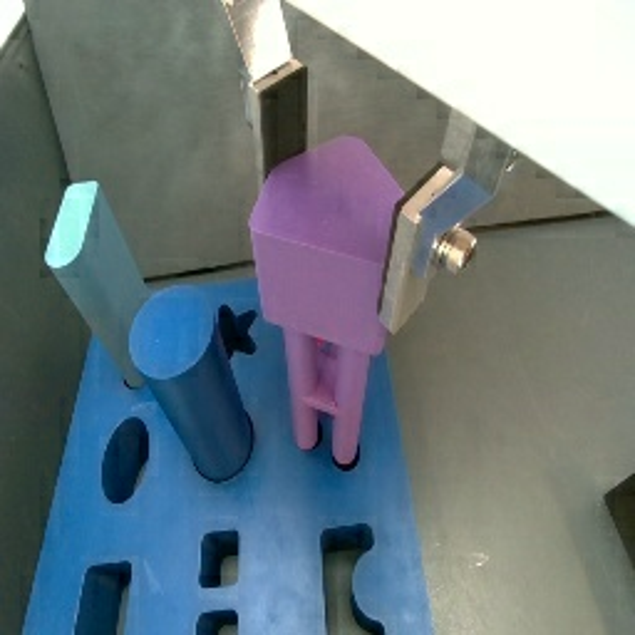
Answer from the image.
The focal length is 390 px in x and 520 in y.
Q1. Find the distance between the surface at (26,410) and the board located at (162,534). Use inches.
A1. Straight line: 6 inches.

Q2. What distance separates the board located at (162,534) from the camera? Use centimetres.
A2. 24 centimetres or so.

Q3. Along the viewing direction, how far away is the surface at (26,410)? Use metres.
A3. Maybe 0.29 metres.

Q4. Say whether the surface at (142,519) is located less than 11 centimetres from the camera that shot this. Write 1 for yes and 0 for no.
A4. 0

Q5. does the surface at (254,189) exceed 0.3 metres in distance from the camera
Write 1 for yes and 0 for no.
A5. 1

